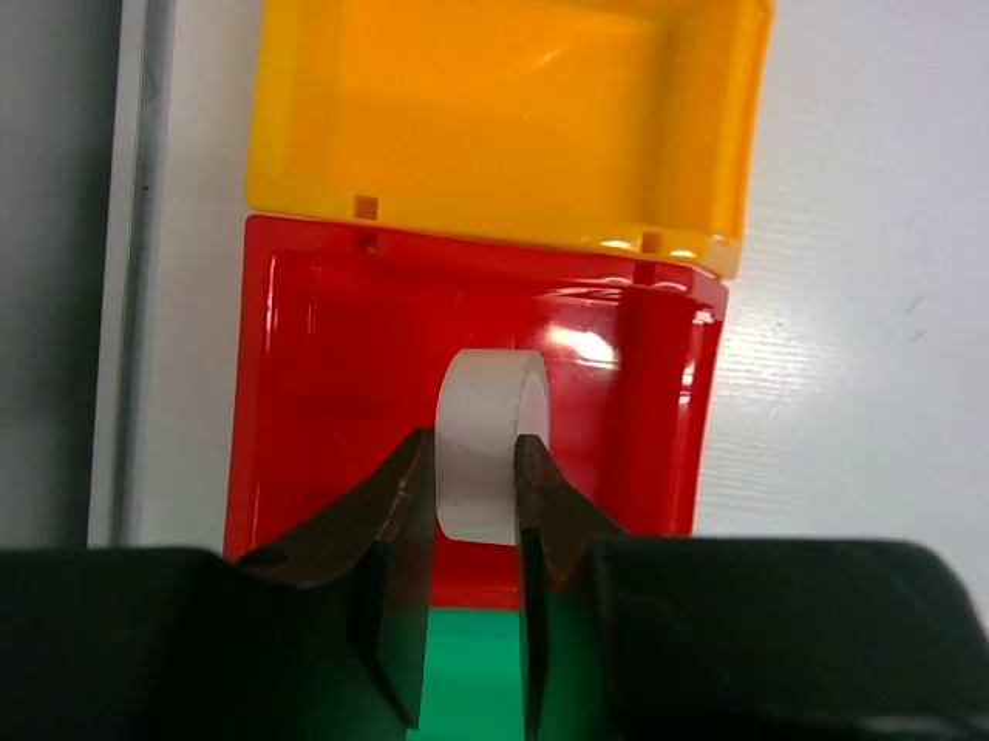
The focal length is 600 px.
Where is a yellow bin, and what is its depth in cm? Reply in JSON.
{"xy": [495, 124], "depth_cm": 26.3}
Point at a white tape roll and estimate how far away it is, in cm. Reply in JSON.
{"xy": [492, 445], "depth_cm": 13.9}
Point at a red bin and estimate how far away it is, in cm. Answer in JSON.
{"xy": [340, 355], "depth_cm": 25.1}
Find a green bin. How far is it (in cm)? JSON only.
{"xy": [464, 680], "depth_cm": 27.4}
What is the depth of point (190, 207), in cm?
24.5
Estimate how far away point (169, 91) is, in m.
0.243
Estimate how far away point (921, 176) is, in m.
0.273
